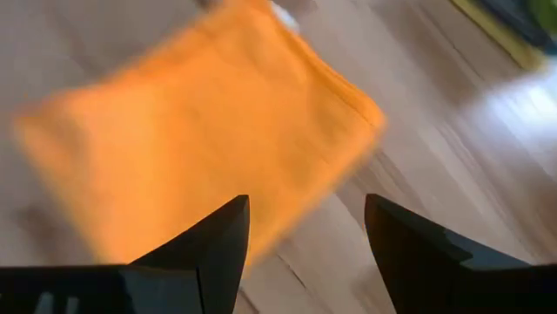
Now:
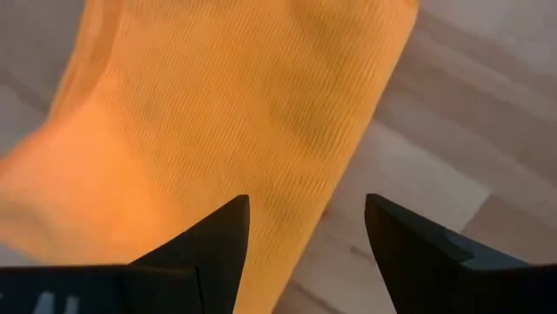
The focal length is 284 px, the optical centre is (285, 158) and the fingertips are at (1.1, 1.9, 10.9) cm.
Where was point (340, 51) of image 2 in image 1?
[332, 138]
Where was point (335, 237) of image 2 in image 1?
[279, 256]
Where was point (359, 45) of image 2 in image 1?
[342, 139]
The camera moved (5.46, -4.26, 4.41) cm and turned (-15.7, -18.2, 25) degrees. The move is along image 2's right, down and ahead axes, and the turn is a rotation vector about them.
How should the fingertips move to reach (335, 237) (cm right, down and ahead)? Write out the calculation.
In image 1: (279, 256)
Lens distortion: small
With the camera's turn undone = (279, 256) rotated by (15.7, 18.2, -25) degrees = (394, 153)
Disparity in y = 153 − 237 = -84 px
Pixels from centre = 153 − 158 = -5 px
Depth = (focal length × move down − pixels from centre × move ahead) / disparity = (284 × (-4.26) − (-5) × 4.41) / (-84) = (-1209.84 − (-22.05)) / (-84) = -1187.79 / (-84) = 14.1 cm
Right of the camera = (x − centre x) × depth / focal length = (335 − 285) × 14.1 / 284 = 2.5 cm
Down from the camera = (y − centre y) × depth / focal length = (237 − 158) × 14.1 / 284 = 3.9 cm
Offset = (right, down, depth) − fingertips = (2.5, 3.9, 14.1) − (1.1, 1.9, 10.9) = (1.4, 2.0, 3.2) cm
If I closed now, would that point be between the fingertips? no
